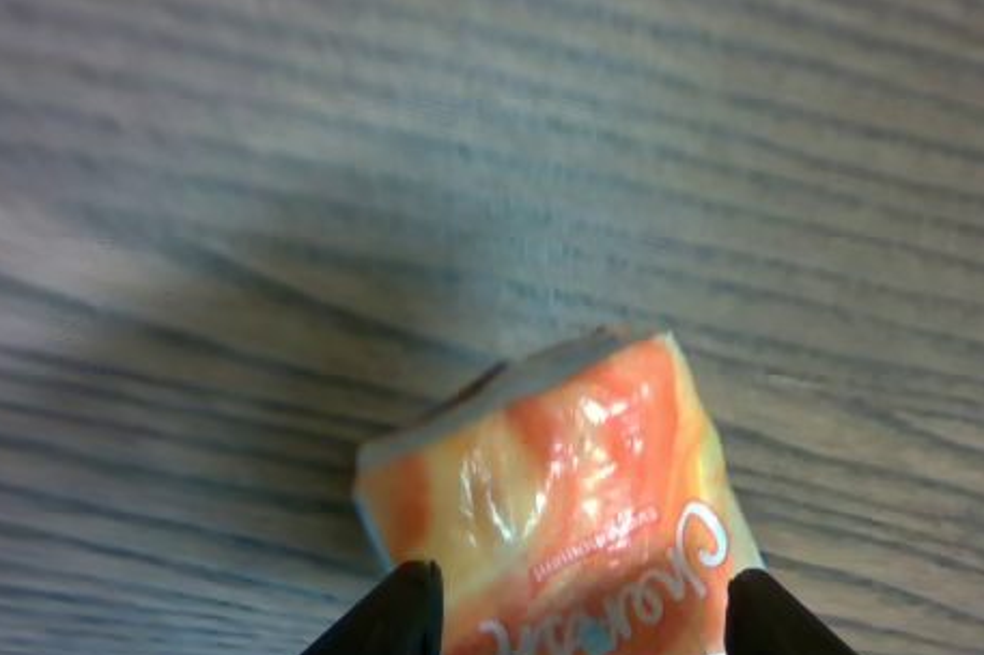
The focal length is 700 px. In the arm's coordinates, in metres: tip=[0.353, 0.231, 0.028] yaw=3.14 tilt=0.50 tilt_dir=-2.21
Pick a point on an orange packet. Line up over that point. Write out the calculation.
Orange packet: at (603, 610)
Going straight down, the gripper lands at: (565, 574)
Gap right in the image ≈ 0.005 m
Gap up in the image ≈ -0.006 m
Image right, in the arm's axes = (cos(yaw), sin(yaw)) = (cos(3.14), sin(3.14)) = (-1.000, 0.002)
Image up, in the arm's axes = (-sin(yaw), cos(yaw)) = (-0.002, -1.000)
Move = gap right × image right + gap up × image up = 0.005 × (-1.000, 0.002) + (-0.006) × (-0.002, -1.000) = (-0.005, 0.006) m
Target = tip + move = (0.353, 0.231) + (-0.005, 0.006) = (0.348, 0.237) m
Distance to move = √((-0.005)² + 0.006²) = 0.008 m
Lined up before moving (within 0.02 m)? 0.008 < 0.02, so yes
